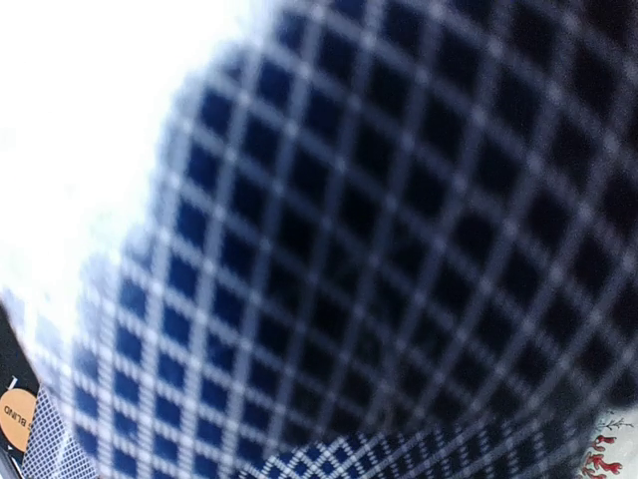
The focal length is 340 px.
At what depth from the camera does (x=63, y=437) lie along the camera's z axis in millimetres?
138
